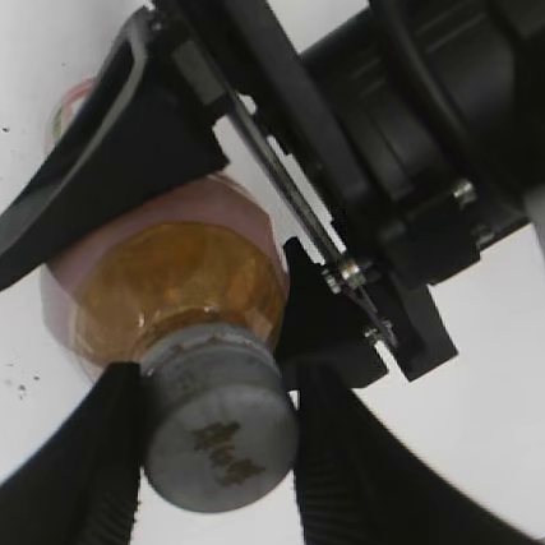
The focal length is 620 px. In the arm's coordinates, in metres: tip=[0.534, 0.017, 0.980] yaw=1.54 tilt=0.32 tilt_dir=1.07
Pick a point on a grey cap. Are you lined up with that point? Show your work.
Grey cap: pixel (218, 426)
Going straight down, the gripper lands at: (222, 414)
Error right in the image ≈ -0.004 m
Error up in the image ≈ 0.010 m
Image right, in the arm's axes = (cos(yaw), sin(yaw)) = (cos(1.54), sin(1.54)) = (0.031, 1.000)
Image up, in the arm's axes = (-sin(yaw), cos(yaw)) = (-1.000, 0.031)
Move = error right · image right + error up · image up = -0.004 · (0.031, 1.000) + 0.010 · (-1.000, 0.031) = (-0.010, -0.004) m
Goal = tip + move = (0.534, 0.017) + (-0.010, -0.004) = (0.524, 0.013) m
Length of the move = √((-0.010)² + (-0.004)²) = 0.011 m
Lined up (within 0.02 m)? 0.011 < 0.02, so yes
